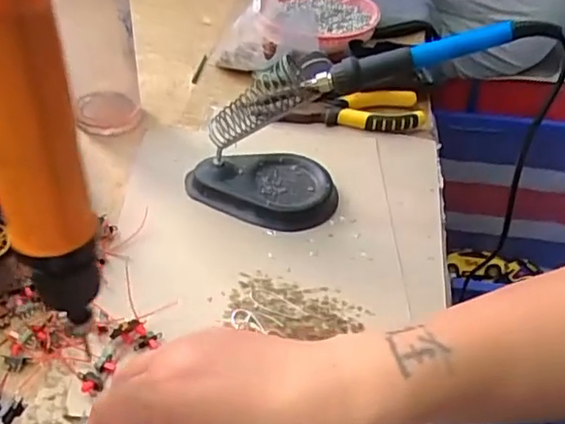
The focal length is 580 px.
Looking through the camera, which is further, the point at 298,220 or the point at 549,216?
the point at 549,216

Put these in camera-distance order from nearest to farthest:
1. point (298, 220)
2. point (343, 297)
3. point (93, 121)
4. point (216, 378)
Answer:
point (216, 378)
point (343, 297)
point (298, 220)
point (93, 121)

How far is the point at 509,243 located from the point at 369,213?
102.3 cm

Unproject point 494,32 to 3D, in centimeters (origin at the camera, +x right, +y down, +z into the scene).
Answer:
(13.5, -11.4, 37.6)

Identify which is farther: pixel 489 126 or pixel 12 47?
pixel 489 126

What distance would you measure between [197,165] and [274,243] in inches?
4.24

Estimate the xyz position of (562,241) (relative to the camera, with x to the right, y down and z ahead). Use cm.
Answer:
(65.4, 7.0, 136.8)

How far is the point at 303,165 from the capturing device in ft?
1.583

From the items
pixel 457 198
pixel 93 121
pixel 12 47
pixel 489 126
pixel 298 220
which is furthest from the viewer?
pixel 457 198

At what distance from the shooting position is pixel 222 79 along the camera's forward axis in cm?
60.4

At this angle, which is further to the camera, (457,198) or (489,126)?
(457,198)

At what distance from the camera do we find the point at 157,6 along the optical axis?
709mm

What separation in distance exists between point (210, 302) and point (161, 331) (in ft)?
0.126

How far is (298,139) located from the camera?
20.05 inches

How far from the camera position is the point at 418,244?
44.4 cm

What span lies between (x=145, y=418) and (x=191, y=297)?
0.130m

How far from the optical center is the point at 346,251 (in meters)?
0.431

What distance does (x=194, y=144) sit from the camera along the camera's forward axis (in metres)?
0.514

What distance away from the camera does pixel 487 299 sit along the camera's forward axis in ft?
1.067

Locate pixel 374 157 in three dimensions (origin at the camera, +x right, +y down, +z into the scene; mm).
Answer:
(80, -48, 512)

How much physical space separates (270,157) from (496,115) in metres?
0.861

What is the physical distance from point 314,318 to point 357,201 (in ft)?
0.411

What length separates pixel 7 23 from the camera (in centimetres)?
15.5
